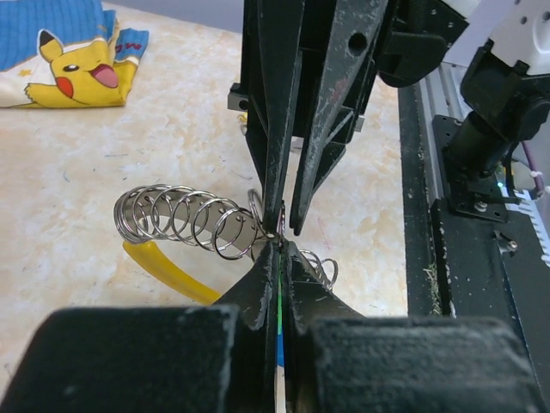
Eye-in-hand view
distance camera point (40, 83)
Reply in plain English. Point (40, 83) sits 15.7 inches from the camera.
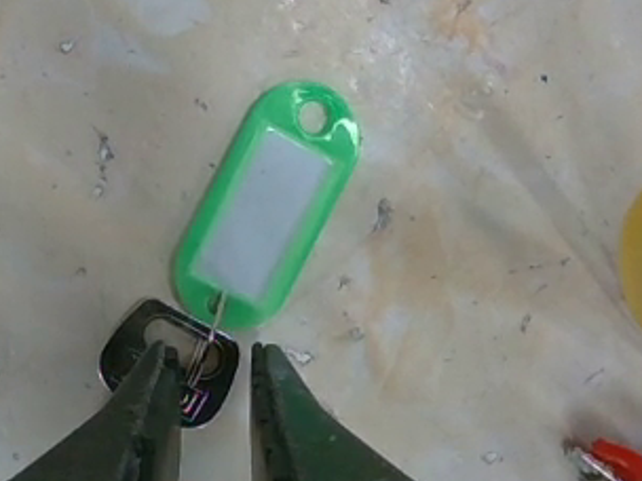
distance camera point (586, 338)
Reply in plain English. Point (586, 338) sits 6.9 inches from the camera.
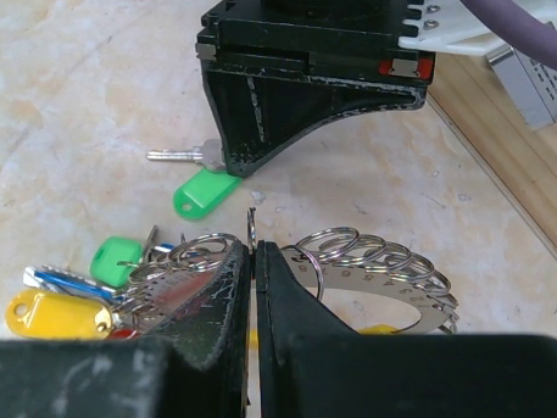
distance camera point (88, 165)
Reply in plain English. Point (88, 165) sits 10.3 inches from the camera.
